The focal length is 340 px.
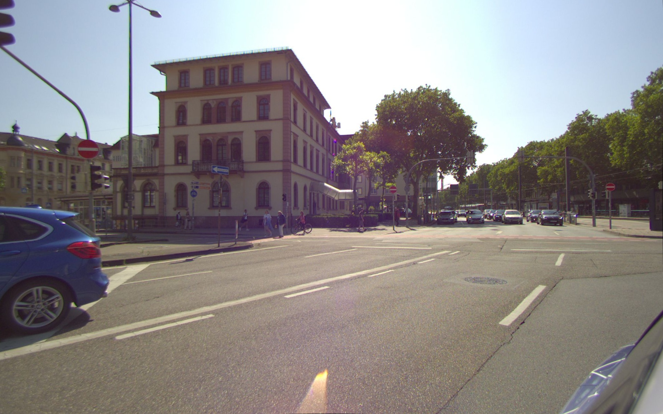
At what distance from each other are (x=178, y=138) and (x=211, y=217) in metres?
8.43

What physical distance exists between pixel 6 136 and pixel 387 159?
81.0 meters

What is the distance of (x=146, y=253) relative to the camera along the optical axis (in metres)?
12.1

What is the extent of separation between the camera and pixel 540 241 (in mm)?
15493

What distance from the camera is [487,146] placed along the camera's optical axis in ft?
168

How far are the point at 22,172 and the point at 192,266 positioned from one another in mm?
81919

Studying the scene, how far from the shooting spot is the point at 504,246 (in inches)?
524

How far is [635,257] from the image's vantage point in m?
9.86

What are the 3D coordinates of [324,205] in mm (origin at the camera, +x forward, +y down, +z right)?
(45744, 261, -415)

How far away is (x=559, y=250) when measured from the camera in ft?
38.1

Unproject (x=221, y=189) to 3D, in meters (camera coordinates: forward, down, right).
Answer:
(32.73, -1.25, -10.11)

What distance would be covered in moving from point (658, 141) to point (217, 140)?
5578cm

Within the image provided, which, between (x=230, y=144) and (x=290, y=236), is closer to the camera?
(x=290, y=236)

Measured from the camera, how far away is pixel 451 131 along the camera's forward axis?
158ft

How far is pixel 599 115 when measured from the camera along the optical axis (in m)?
65.7

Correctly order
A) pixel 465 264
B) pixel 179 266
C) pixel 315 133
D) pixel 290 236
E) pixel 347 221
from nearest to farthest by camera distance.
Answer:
pixel 465 264
pixel 179 266
pixel 290 236
pixel 347 221
pixel 315 133

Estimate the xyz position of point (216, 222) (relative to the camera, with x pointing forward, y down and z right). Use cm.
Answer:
(3254, 175, -1051)

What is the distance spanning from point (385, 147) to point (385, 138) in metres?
1.54

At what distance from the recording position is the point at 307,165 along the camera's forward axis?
3754 centimetres

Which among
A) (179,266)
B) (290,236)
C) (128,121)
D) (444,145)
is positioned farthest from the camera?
(444,145)

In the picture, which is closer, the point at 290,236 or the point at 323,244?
the point at 323,244

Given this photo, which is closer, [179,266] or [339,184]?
[179,266]

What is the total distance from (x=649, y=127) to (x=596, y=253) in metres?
52.4
